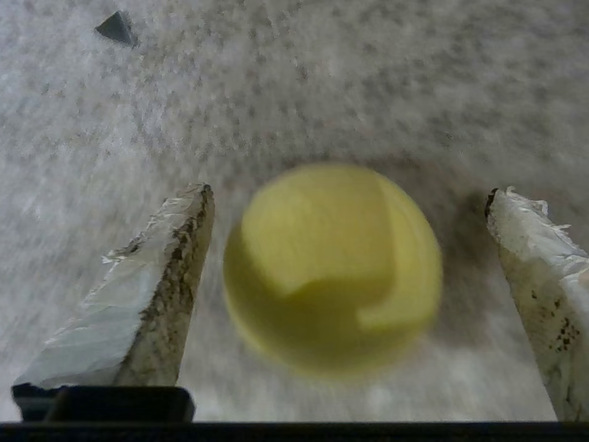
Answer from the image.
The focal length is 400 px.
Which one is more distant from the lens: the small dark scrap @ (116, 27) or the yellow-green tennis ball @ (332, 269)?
small dark scrap
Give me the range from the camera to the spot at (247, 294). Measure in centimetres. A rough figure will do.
11
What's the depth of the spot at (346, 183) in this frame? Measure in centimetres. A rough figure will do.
10
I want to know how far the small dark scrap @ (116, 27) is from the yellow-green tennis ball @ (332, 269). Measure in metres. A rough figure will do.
0.13
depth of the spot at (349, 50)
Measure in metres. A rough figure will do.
0.13
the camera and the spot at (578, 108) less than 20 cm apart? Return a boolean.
true
